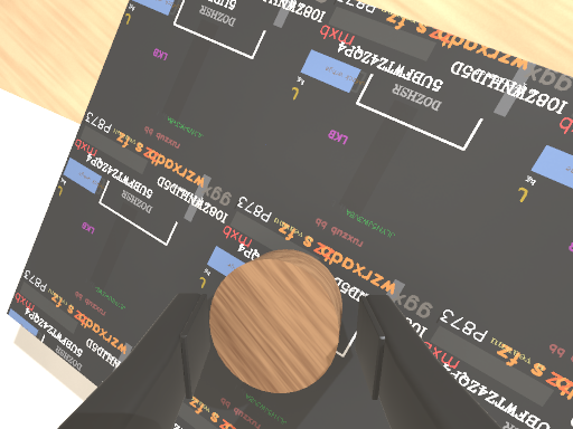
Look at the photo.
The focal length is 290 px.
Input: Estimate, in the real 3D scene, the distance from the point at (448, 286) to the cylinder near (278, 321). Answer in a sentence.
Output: The direct distance between the point at (448, 286) and the cylinder near (278, 321) works out to 64 mm.
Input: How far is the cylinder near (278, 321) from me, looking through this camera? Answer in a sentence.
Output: In camera coordinates, the cylinder near (278, 321) has a depth of 97 mm.
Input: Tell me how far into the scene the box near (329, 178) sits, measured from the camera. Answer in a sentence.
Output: The box near (329, 178) appears at a camera distance of 116 mm.
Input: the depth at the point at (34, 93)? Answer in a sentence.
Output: The distance between the lens and the point at (34, 93) is 194 mm.
